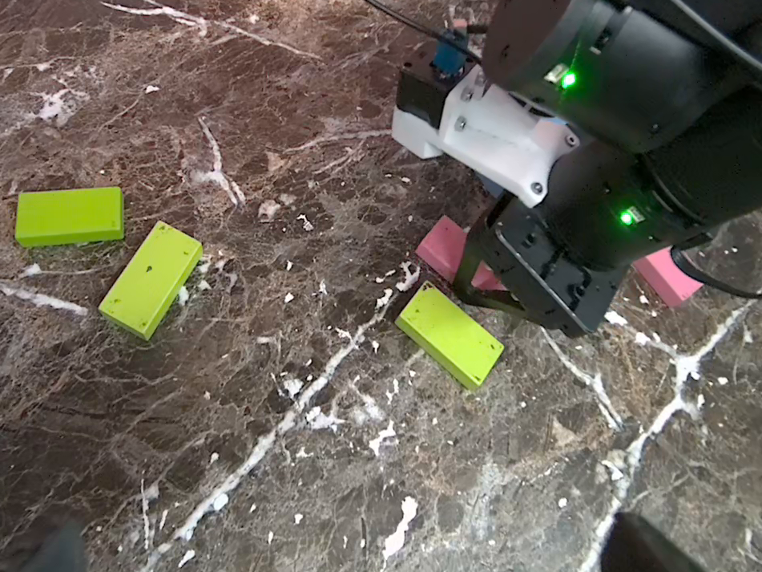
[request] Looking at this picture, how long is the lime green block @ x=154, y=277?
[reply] 6.1 centimetres
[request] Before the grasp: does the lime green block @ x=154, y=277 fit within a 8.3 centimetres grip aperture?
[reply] yes
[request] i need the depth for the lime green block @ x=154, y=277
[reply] 31.4 centimetres
